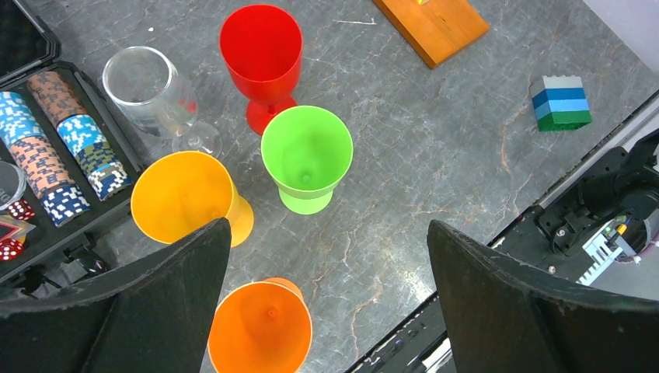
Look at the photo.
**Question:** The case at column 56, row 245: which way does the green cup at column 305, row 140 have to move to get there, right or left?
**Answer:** Left

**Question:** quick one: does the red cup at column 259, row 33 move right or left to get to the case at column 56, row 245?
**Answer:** Left

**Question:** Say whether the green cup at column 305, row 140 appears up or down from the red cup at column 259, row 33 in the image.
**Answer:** Down

